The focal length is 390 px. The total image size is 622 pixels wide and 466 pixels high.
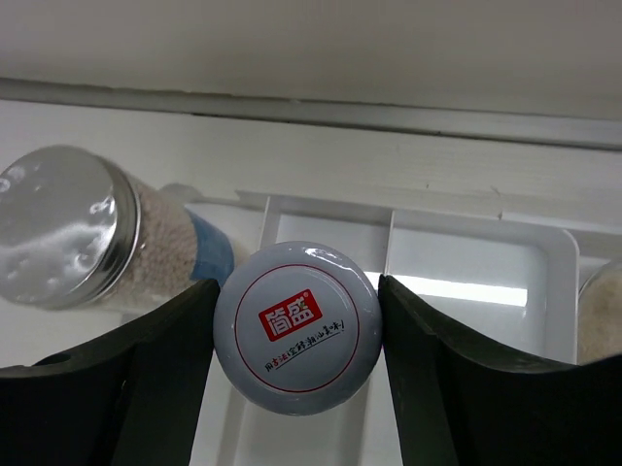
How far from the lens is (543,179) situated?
26.2 centimetres

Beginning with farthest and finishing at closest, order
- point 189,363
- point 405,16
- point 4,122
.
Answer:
point 4,122, point 405,16, point 189,363

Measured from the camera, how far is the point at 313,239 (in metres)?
0.271

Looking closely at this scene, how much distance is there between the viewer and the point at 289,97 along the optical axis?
1.030 feet

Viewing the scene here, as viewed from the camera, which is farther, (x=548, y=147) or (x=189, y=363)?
(x=548, y=147)

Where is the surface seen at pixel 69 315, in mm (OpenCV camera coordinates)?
(-184, 60, 288)

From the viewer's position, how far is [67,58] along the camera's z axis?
1.019 feet

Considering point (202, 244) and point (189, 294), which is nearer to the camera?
point (189, 294)

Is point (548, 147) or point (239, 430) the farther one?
point (548, 147)

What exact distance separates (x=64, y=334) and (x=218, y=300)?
22.4 cm

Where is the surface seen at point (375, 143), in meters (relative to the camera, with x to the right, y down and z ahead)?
(0.047, -0.069, 0.286)

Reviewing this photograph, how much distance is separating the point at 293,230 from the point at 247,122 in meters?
0.098

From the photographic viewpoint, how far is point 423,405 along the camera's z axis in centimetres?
8.9

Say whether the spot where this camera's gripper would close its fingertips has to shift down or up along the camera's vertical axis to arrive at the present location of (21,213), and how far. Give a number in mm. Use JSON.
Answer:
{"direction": "up", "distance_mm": 27}

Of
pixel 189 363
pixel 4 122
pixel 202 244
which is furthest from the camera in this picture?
pixel 4 122

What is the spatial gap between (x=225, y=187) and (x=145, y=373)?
205 mm

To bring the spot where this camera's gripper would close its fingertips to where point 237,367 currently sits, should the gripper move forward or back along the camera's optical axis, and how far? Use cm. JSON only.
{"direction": "back", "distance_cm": 2.7}

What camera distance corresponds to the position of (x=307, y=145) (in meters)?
0.293

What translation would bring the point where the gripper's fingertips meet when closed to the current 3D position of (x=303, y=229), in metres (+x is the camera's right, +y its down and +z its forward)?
(-0.001, -0.024, 0.125)

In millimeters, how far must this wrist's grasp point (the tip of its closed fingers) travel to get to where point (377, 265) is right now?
119

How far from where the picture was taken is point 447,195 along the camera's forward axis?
0.268 m

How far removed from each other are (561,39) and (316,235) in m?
0.185

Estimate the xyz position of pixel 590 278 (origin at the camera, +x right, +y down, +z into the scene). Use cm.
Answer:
(16.1, 2.5, 22.1)

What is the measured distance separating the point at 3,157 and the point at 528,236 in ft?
1.380

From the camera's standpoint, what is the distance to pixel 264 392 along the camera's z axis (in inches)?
4.73

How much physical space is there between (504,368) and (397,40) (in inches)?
8.82

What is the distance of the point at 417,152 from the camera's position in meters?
0.280
